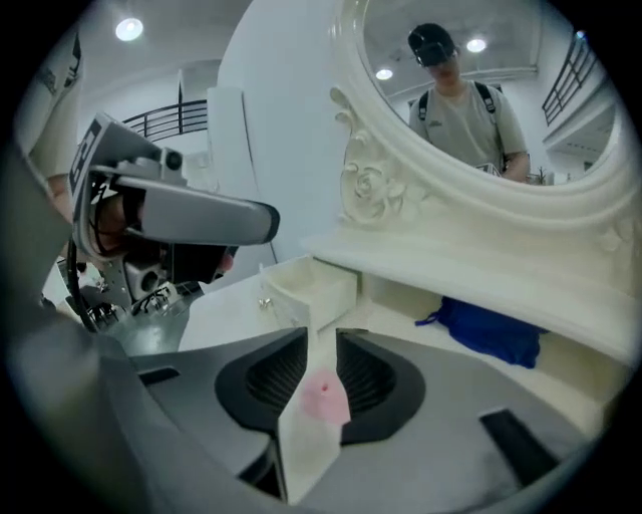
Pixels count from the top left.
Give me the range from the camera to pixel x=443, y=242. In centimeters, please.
Pixel x=443, y=242 is at a depth of 19.8 centimeters.
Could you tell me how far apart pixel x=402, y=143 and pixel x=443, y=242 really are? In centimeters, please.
distance from pixel x=402, y=143 to pixel x=443, y=242 is roughly 16.7 centimeters
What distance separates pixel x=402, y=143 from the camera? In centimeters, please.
The camera sees pixel x=402, y=143 at a depth of 18.6 centimeters.
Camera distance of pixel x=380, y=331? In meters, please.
Pixel x=380, y=331 lies at roughly 0.187 meters from the camera.
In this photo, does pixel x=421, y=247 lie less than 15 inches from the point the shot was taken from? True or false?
true
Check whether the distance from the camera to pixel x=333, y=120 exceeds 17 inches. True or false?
false
